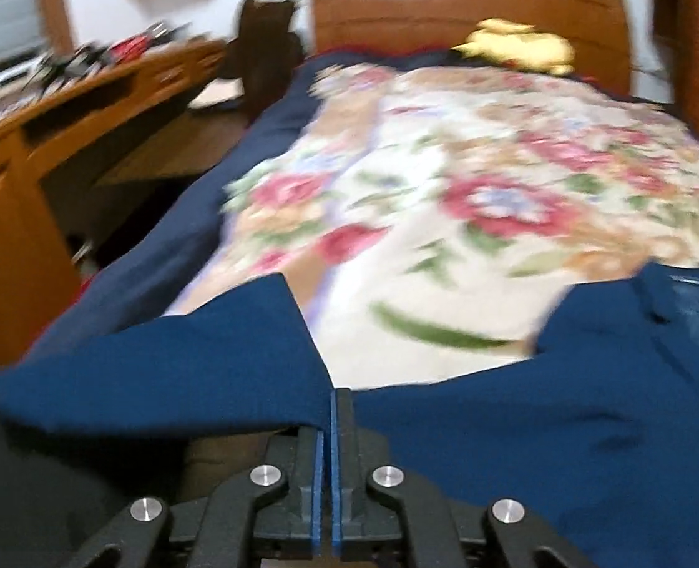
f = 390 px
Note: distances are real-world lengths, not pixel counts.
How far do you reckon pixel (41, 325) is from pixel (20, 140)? About 16.7 inches.
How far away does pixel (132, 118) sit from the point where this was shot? About 38.3 inches.
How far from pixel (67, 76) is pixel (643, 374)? About 52.9 inches.
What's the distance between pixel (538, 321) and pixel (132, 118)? About 47.1 inches.
